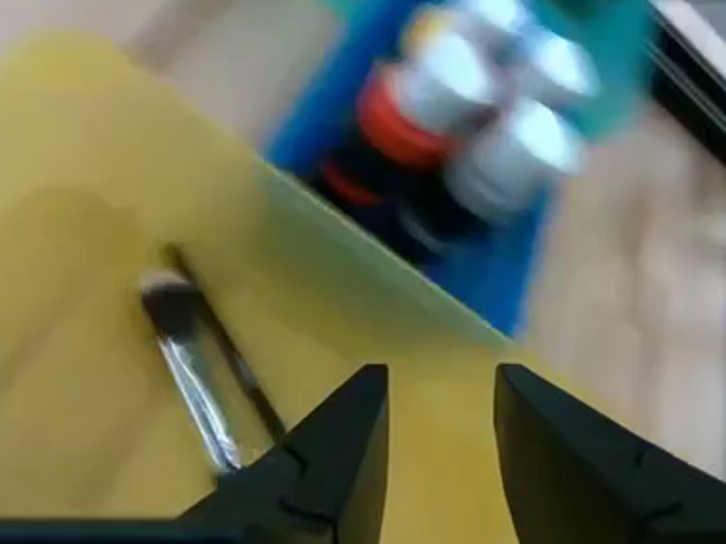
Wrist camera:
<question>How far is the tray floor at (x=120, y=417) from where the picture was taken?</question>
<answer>Roughly 20.6 cm.</answer>
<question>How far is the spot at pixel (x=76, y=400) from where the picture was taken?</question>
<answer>Roughly 20.1 cm.</answer>
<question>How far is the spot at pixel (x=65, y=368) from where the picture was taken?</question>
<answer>Roughly 20.3 cm.</answer>
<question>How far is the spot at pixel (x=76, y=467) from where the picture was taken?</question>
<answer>Roughly 19.4 cm.</answer>
